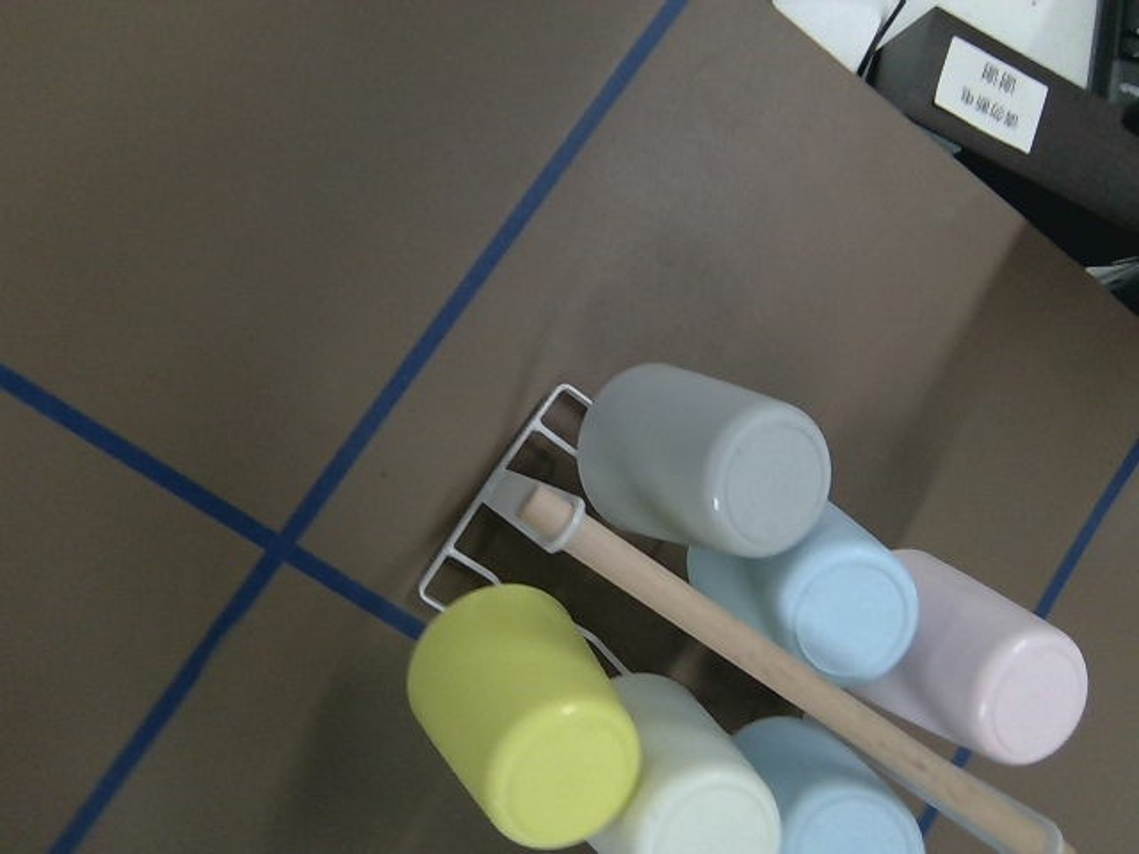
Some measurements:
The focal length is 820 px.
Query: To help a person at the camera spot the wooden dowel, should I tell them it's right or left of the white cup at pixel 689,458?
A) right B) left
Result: A)
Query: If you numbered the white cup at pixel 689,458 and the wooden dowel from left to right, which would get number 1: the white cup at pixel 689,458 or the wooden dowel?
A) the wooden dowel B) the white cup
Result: B)
